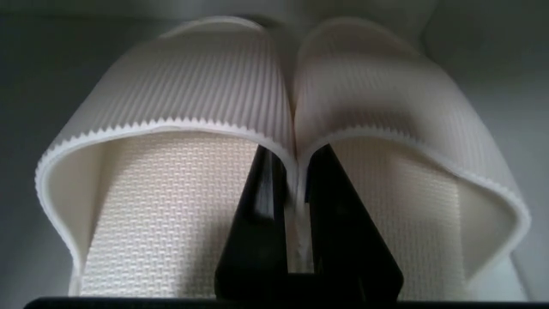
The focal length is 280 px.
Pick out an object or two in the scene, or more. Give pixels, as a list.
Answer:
- slippers (197, 94)

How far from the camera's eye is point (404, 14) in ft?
0.672
